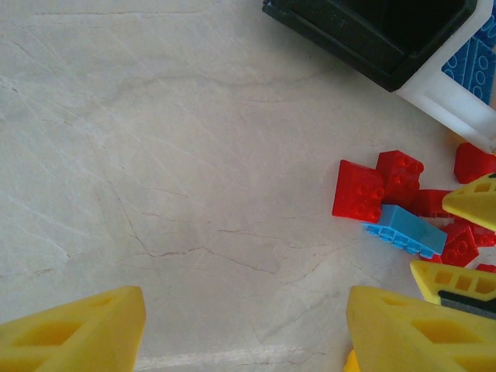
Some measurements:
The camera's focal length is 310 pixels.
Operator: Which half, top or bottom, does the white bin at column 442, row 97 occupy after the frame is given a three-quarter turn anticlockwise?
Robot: bottom
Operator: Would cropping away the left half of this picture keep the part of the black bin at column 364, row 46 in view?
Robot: yes
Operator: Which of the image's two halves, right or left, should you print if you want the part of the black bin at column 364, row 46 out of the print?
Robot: left
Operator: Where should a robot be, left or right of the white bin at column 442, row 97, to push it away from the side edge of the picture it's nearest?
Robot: right
